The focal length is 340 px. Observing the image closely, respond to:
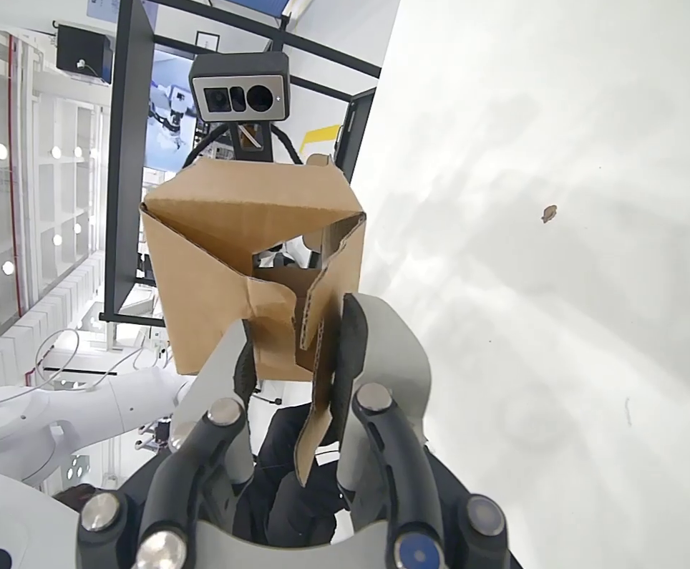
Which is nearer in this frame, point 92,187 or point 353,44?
point 353,44

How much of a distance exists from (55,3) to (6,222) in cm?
281.3

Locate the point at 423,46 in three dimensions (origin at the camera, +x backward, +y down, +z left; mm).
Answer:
(-502, -328, -107)

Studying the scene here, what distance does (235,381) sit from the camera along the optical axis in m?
0.09

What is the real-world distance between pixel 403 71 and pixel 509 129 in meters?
0.28

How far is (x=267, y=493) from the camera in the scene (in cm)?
90.0

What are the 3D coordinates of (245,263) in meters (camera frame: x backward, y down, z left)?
(-0.124, -0.006, 0.038)

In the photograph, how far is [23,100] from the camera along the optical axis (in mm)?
3712

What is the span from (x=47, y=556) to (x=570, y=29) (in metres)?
0.64

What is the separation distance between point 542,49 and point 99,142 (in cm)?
652.6

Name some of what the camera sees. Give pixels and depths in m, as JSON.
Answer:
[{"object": "carton", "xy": [230, 244], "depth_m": 0.122}, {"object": "small brown scrap", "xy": [549, 214], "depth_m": 0.296}]

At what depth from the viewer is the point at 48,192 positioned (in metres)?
4.60

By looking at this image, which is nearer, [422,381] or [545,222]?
[422,381]

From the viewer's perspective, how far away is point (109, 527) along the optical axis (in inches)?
2.29

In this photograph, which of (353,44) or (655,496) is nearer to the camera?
(655,496)

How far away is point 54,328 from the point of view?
4307 millimetres

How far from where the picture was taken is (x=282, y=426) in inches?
36.66

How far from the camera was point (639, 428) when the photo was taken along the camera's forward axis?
21.4 centimetres
